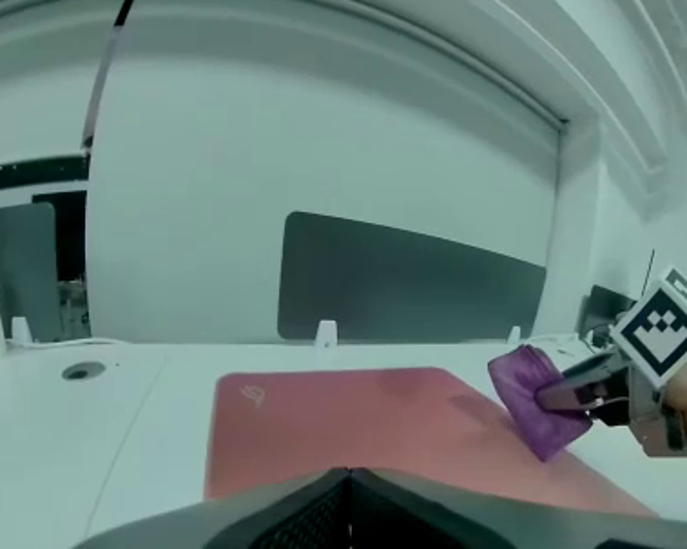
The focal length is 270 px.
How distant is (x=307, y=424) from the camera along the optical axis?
0.861 feet

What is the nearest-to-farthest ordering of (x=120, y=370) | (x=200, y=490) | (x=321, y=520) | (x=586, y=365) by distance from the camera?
1. (x=321, y=520)
2. (x=200, y=490)
3. (x=586, y=365)
4. (x=120, y=370)

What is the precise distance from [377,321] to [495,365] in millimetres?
281

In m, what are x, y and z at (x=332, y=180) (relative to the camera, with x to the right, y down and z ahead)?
(-0.030, -0.266, 0.776)

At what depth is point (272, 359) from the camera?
43.4 centimetres

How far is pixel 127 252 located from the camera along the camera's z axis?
23.84 inches

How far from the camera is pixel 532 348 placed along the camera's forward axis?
11.50 inches

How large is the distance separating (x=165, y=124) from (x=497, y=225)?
1.13 metres

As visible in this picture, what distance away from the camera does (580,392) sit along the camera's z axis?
0.658ft

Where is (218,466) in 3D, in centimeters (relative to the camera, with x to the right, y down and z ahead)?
(-10.9, 15.8, 18.2)

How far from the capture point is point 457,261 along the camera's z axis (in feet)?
2.01

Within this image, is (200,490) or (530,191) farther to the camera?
(530,191)

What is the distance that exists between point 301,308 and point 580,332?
121.0cm

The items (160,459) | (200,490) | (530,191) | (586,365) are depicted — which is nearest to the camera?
(200,490)

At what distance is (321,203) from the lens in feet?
2.54

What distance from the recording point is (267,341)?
2.463 ft

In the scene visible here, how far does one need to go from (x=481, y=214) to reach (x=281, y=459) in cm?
103.6

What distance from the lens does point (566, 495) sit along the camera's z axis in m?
0.16

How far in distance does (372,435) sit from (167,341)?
2.126 ft

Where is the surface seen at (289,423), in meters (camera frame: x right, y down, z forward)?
(-0.060, 0.158, 0.261)

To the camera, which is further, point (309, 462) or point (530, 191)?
point (530, 191)

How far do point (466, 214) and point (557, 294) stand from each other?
0.62 m

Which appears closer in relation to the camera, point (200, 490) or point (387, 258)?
point (200, 490)
